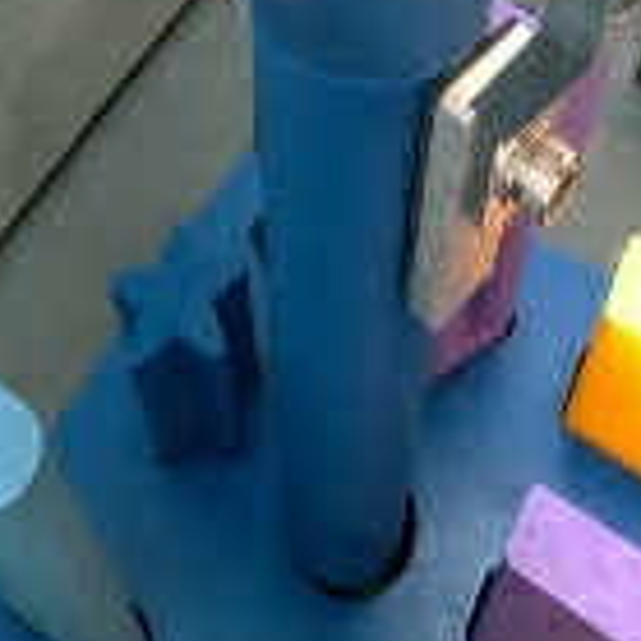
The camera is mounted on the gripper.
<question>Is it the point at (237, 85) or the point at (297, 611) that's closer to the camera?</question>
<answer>the point at (297, 611)</answer>
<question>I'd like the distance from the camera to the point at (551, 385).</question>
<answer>265 millimeters</answer>
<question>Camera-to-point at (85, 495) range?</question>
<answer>249 millimeters</answer>
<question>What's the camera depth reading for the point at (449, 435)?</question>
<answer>257 millimeters</answer>
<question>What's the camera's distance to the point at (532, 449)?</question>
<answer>253 millimeters</answer>
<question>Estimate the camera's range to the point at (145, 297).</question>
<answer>223 millimeters</answer>
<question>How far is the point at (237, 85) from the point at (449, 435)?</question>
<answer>227 millimeters</answer>
